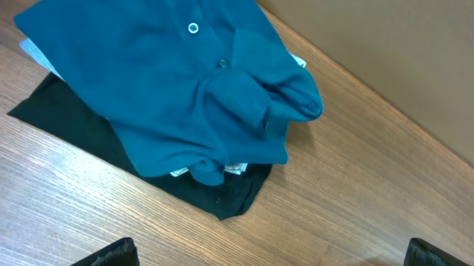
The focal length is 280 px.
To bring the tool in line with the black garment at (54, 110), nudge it left.
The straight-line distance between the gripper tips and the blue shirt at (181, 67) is 24.7 centimetres.
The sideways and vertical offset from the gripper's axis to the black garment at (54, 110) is 25.6 centimetres left and 2.3 centimetres down.
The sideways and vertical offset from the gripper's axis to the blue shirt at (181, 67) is 9.5 centimetres left and 2.7 centimetres up.
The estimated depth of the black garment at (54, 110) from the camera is 32.1 centimetres.
